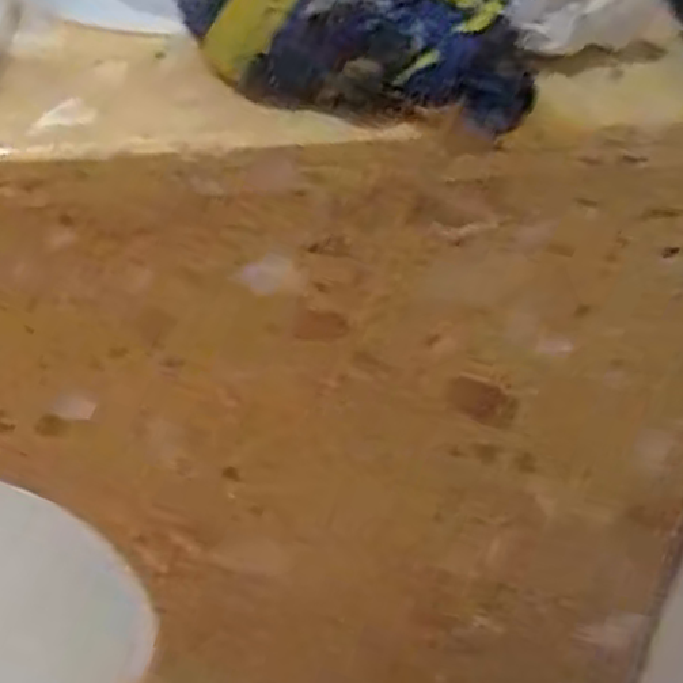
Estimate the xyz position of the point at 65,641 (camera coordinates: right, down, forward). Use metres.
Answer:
(-0.246, 0.267, 0.894)

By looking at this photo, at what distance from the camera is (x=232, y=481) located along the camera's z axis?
0.615 meters

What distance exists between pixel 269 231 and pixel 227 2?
0.106 m

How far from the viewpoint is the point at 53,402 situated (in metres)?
0.568

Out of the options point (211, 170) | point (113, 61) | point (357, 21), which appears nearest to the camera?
point (357, 21)

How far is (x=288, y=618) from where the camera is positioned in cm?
71.3

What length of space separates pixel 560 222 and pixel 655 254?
0.061 m

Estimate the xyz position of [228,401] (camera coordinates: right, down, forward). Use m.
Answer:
(-0.064, 0.034, 0.577)

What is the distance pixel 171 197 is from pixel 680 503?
38.6 cm

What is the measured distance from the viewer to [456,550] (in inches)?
26.60

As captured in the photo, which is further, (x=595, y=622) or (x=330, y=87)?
(x=595, y=622)

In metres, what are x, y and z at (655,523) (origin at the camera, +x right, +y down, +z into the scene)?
(0.205, 0.119, 0.671)

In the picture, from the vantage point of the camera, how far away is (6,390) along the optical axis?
22.01 inches

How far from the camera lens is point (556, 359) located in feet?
1.874

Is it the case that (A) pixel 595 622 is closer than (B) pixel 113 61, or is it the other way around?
(B) pixel 113 61

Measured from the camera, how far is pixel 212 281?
0.511 metres

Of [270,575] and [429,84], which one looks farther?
[270,575]

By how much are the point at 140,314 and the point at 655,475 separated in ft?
1.097

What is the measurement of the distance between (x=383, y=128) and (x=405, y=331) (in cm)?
14.7

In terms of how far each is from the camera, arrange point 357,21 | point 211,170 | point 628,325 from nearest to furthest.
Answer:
point 357,21, point 211,170, point 628,325

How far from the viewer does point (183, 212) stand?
46.9 cm

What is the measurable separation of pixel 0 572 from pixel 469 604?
43.5 cm

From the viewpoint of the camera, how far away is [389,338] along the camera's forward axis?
1.804ft
